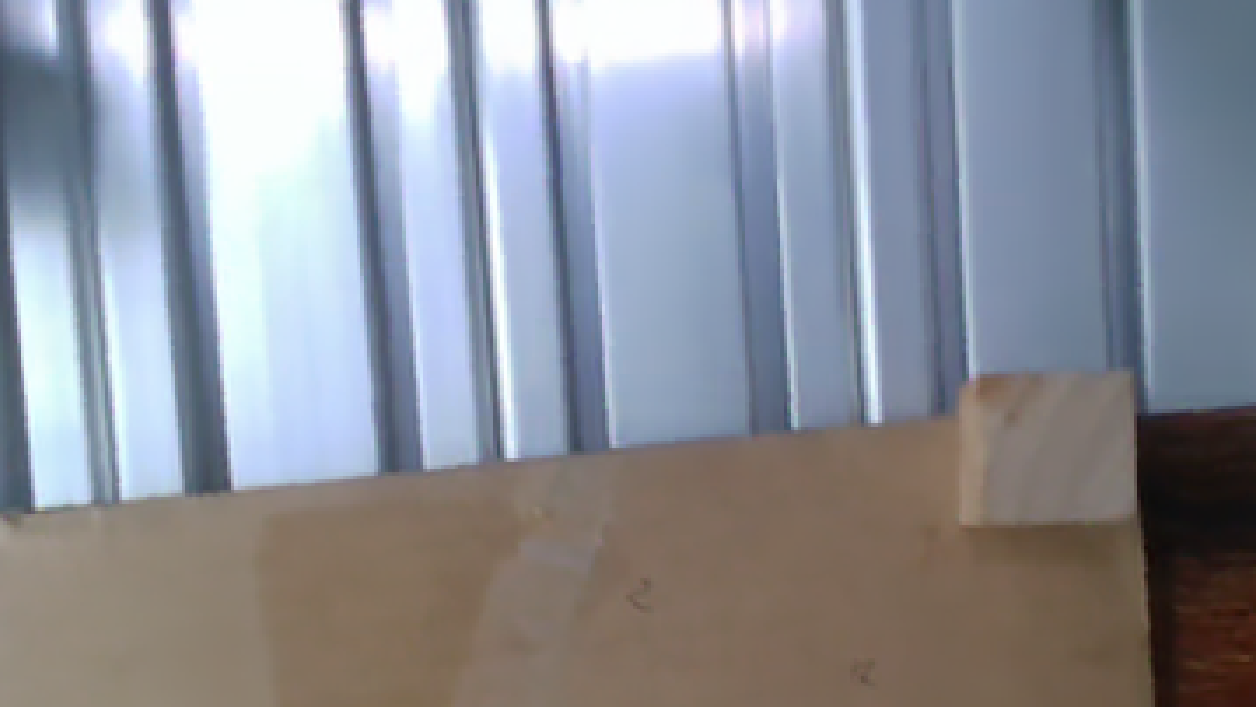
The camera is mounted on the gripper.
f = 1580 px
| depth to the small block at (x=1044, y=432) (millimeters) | 307 |
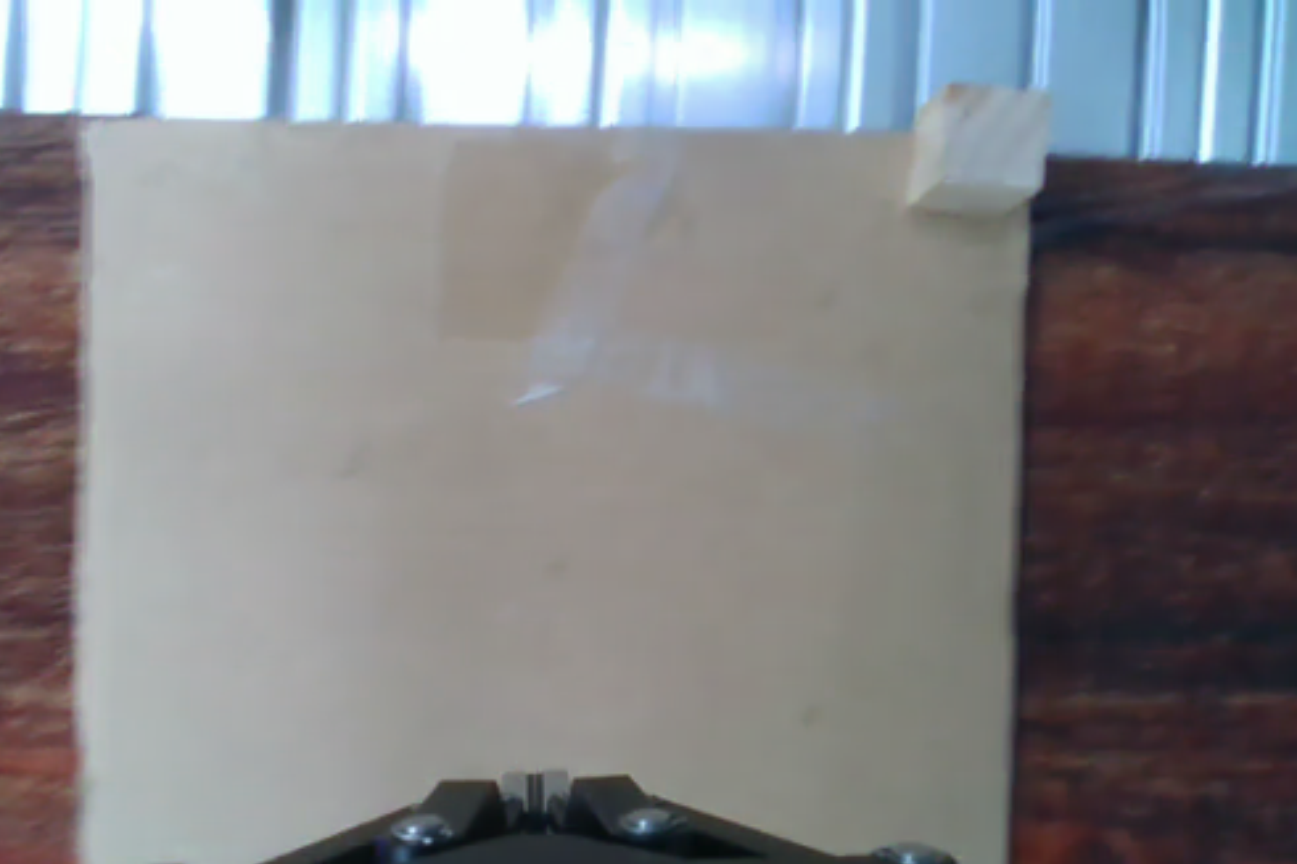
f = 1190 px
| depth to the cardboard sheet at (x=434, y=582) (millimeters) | 365 |
